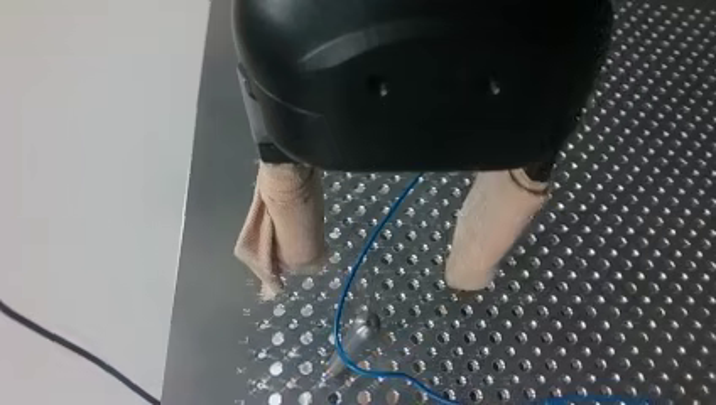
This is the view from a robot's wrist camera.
1. Which is closer: the spot at column 382, row 350, the thin metal post @ column 360, row 331?
The thin metal post @ column 360, row 331.
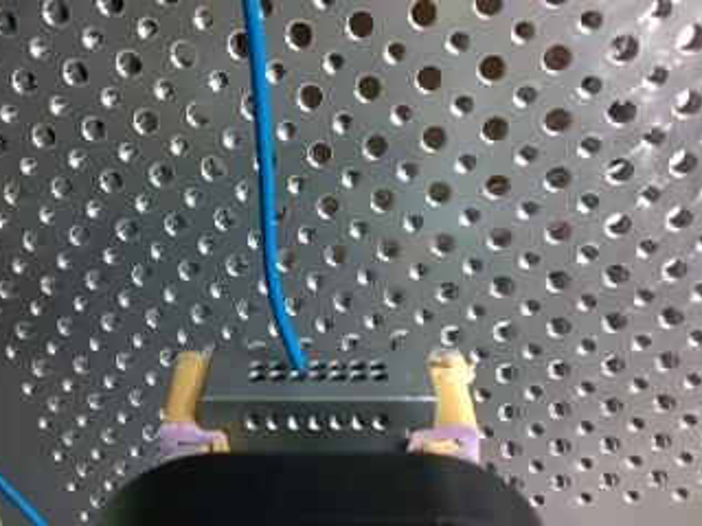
2. Which is closer: the spot at column 5, row 470, the spot at column 347, row 342?
The spot at column 347, row 342.
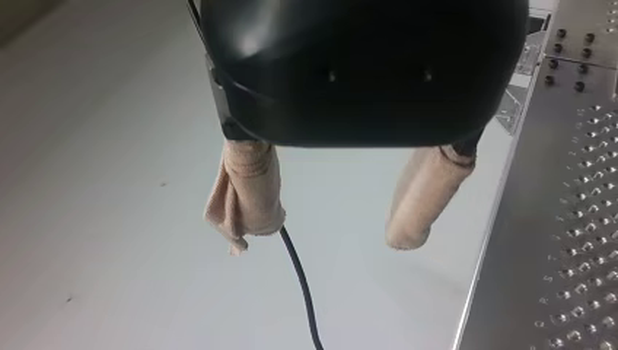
3. Which is closer: the spot at column 165, row 169, the spot at column 48, row 114?
The spot at column 165, row 169.
